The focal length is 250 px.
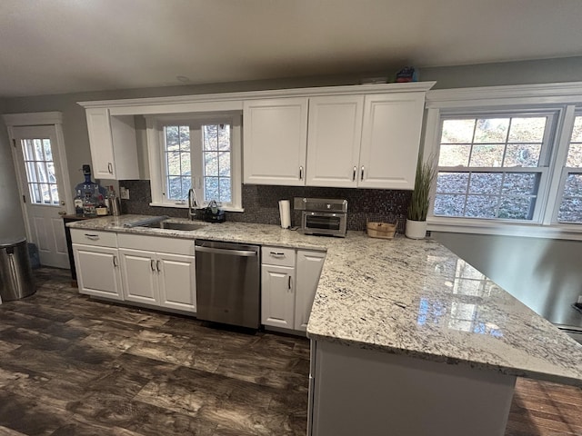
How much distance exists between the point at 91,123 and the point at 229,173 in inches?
65.0

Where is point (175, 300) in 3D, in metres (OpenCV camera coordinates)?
(-1.17, 0.83, 2.52)

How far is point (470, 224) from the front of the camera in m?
2.32

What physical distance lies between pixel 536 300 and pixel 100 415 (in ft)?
11.6

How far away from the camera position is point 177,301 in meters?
2.51

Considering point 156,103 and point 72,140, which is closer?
point 156,103

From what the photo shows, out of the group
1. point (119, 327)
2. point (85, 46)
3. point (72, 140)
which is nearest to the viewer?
point (85, 46)

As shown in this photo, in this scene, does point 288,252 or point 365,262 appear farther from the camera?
point 288,252

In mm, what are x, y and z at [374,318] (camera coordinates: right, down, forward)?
(339, 409, 1014)

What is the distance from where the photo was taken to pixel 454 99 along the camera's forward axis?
217 cm

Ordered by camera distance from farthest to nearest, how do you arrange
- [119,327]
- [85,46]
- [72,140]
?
1. [72,140]
2. [119,327]
3. [85,46]

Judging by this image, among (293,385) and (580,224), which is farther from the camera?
(580,224)

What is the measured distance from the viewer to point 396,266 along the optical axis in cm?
160

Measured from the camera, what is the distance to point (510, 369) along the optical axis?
0.77 m

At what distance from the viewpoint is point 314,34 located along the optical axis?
5.63 feet

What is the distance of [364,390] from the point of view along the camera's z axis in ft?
3.08

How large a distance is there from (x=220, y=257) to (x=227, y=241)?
0.17 meters

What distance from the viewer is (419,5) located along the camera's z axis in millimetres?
1420

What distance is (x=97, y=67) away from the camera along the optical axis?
240 cm

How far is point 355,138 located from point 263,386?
6.79ft

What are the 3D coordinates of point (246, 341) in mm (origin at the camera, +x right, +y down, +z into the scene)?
(-398, 1111, 2246)

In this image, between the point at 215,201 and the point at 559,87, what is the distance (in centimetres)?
329

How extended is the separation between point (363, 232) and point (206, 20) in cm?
209
